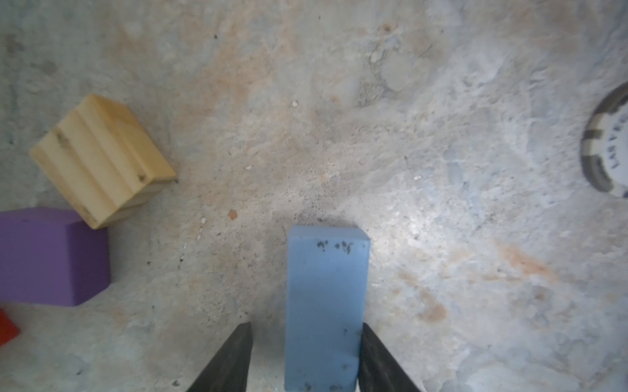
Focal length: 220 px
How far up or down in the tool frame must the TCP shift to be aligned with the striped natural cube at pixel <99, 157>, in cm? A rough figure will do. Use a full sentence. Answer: The up/down move of the end effector in its own frame that lines it up with the striped natural cube at pixel <99, 157> is 7 centimetres up.
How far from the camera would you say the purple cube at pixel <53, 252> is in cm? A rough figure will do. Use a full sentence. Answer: The depth of the purple cube at pixel <53, 252> is 8 centimetres.
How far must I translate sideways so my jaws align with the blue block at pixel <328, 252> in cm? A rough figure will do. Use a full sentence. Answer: Taken left-right from the claw, the blue block is located 1 centimetre right.
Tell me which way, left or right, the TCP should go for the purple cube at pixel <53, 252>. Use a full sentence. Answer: Relative to the gripper, the purple cube at pixel <53, 252> is on the left.
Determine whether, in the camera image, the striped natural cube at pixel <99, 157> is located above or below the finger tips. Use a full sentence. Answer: The striped natural cube at pixel <99, 157> appears above the finger tips in the camera image.
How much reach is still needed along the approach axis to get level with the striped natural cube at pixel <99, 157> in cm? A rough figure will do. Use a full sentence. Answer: The striped natural cube at pixel <99, 157> lies ahead of the gripper tips, along the gripper axis, by 1 centimetre.
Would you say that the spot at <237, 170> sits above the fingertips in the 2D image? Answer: Yes.
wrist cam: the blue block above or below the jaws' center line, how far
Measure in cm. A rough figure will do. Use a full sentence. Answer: Seen from the wrist camera, the blue block sits off the gripper axis vertically, at 4 centimetres up.
